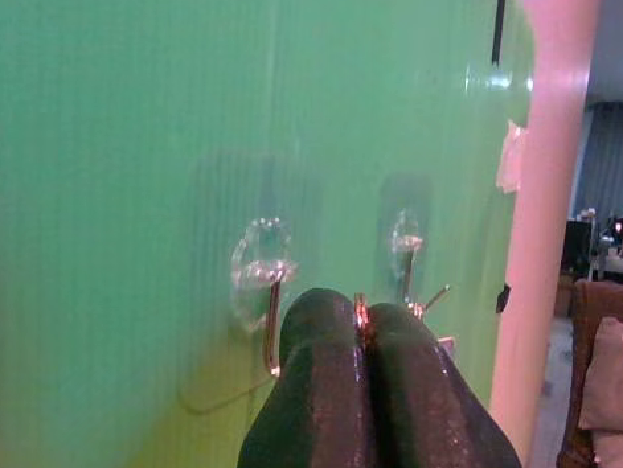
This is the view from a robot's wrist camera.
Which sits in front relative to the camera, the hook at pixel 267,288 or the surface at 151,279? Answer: the surface at 151,279
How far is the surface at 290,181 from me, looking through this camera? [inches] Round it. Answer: 6 inches
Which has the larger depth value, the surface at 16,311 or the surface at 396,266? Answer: the surface at 396,266
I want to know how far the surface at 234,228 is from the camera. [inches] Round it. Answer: 5 inches
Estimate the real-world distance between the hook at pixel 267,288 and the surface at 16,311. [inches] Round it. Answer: 3 inches
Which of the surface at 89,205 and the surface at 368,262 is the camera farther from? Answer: the surface at 368,262
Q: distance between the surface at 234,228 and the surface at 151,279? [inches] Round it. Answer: 1 inch
